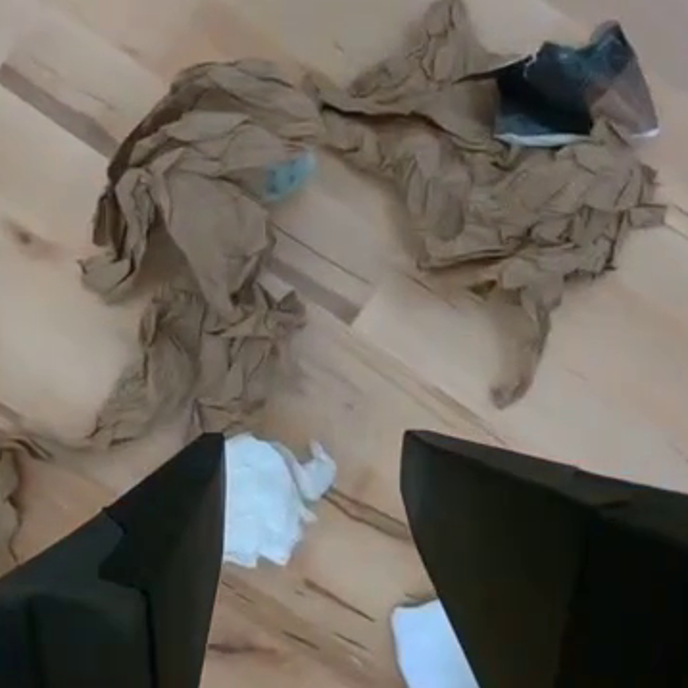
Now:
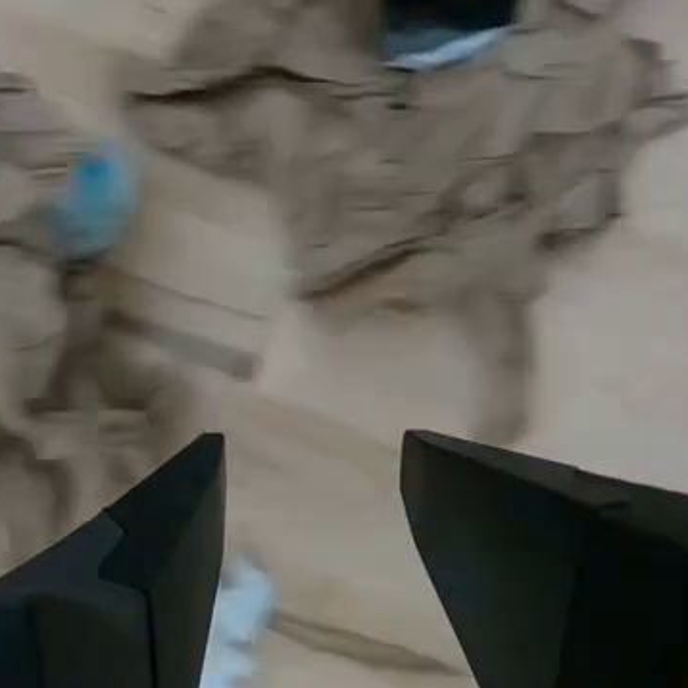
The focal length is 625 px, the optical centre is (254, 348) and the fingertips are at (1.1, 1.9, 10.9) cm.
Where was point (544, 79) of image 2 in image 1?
[595, 174]
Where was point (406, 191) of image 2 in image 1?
[498, 219]
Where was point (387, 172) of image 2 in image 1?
[491, 204]
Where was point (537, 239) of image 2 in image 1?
[571, 269]
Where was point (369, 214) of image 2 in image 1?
[476, 227]
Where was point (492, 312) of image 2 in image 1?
[532, 311]
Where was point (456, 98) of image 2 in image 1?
[544, 170]
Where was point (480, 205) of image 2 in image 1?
[547, 239]
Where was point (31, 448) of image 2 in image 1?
[198, 330]
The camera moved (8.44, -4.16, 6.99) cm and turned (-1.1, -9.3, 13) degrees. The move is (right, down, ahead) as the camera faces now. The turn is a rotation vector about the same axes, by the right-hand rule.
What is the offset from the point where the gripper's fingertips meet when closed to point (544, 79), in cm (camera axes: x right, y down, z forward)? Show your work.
Same point in image 1: (595, 174)
Lens distortion: small
Without the rotation = (595, 174) rotated by (1.1, 9.3, -13) degrees = (685, 49)
Parallax in x = 685 - 544 = 141 px
Pixels from centre = 685 - 254 = 431 px
Depth = (focal length · move right - pixels from centre · move ahead) / parallax = (625 · 8.44 - 431 · 6.99) / 141 = (5275 - 3012.69) / 141 = 2262.31 / 141 = 16.0 cm
Right of the camera = (x - centre x) · depth / focal length = (544 - 254) · 16.0 / 625 = 7.4 cm
Down from the camera = (y - centre y) · depth / focal length = (79 - 348) · 16.0 / 625 = -6.9 cm
From the fingertips = (right, down, depth) - fingertips = (7.4, -6.9, 16.0) - (1.1, 1.9, 10.9) = (6.3, -8.8, 5.1) cm
Would the fingertips close on that exact spot? no
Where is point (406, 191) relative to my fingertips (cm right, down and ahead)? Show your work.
Same point in image 1: (498, 219)
Lens distortion: small
Without the rotation = (498, 219) rotated by (1.1, 9.3, -13) degrees = (584, 128)
Parallax in x = 584 - 406 = 178 px
Pixels from centre = 584 - 254 = 330 px
Depth = (focal length · move right - pixels from centre · move ahead) / parallax = (625 · 8.44 - 330 · 6.99) / 178 = (5275 - 2306.7) / 178 = 2968.3 / 178 = 16.7 cm
Right of the camera = (x - centre x) · depth / focal length = (406 - 254) · 16.7 / 625 = 4.1 cm
Down from the camera = (y - centre y) · depth / focal length = (191 - 348) · 16.7 / 625 = -4.2 cm
From the fingertips = (right, down, depth) - fingertips = (4.1, -4.2, 16.7) - (1.1, 1.9, 10.9) = (3.0, -6.1, 5.8) cm
Would the fingertips close on that exact spot? no
